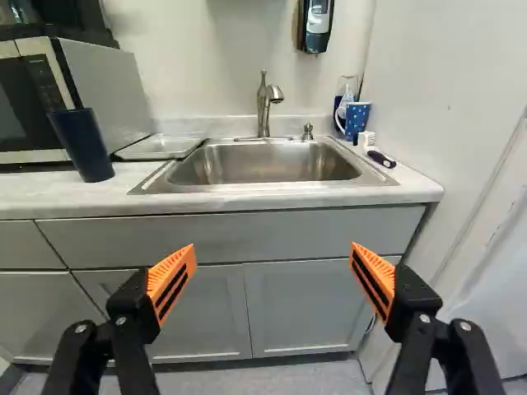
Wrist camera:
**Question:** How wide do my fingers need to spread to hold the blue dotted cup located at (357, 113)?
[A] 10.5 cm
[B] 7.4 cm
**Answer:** [B]

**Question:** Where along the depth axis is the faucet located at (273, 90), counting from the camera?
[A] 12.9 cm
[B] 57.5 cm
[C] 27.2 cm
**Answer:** [B]

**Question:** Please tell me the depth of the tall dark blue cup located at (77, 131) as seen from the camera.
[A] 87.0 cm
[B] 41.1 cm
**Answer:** [B]

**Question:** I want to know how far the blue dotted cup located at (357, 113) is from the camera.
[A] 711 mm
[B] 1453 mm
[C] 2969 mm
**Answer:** [A]

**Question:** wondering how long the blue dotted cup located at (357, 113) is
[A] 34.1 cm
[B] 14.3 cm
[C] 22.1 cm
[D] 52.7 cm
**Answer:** [B]

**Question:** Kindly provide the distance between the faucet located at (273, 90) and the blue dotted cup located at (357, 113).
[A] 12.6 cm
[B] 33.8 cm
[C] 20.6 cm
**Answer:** [B]

